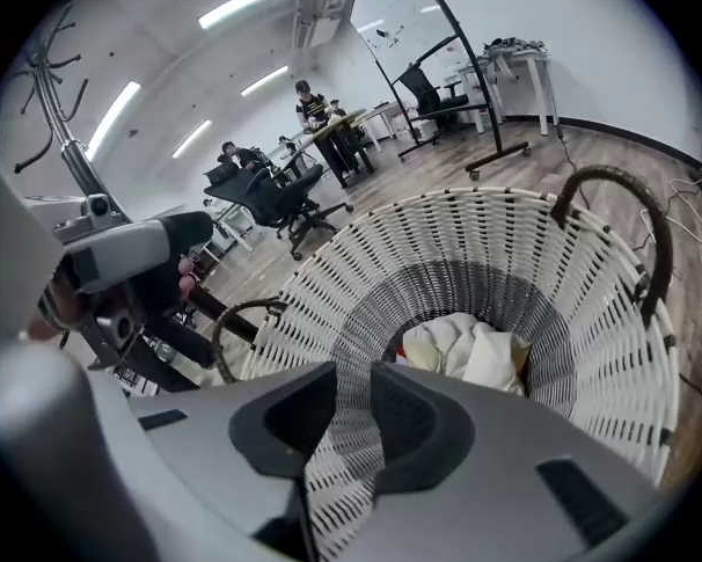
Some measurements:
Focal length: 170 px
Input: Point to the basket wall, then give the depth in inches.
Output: [487, 214], 7 inches
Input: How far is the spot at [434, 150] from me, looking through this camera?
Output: about 60 inches
